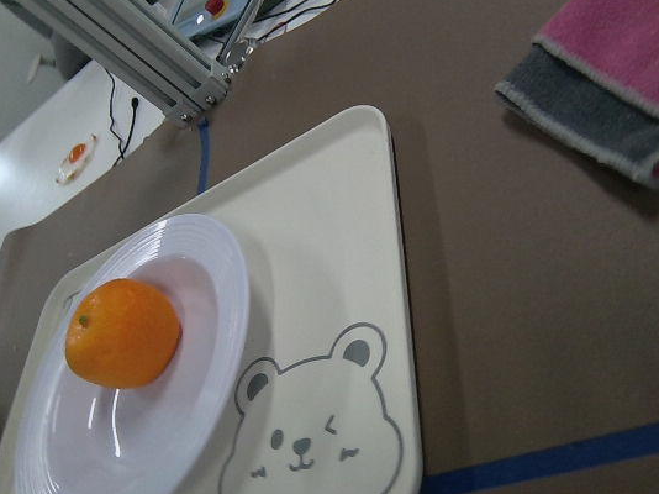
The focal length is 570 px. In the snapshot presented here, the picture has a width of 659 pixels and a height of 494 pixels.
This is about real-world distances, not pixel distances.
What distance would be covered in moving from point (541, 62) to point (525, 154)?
49 millimetres

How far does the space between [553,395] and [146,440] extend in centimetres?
23.4

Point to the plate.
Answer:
(172,443)

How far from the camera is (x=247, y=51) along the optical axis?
496mm

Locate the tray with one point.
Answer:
(333,236)

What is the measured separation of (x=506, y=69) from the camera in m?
0.33

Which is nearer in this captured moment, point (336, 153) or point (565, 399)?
point (565, 399)

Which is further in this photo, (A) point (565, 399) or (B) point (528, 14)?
(B) point (528, 14)

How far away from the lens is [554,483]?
20.9cm

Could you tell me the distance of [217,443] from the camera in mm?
308

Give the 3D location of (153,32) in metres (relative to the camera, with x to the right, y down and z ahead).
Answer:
(-0.145, -0.176, 0.472)

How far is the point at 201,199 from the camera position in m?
0.42

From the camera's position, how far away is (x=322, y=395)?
0.29 metres

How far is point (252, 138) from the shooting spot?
43.3 cm

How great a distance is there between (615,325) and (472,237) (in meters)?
0.08

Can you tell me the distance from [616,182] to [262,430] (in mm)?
210

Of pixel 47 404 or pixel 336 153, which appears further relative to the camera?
pixel 47 404

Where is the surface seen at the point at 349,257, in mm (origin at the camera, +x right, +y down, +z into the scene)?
(12, 6, 325)

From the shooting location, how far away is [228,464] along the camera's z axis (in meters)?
0.30
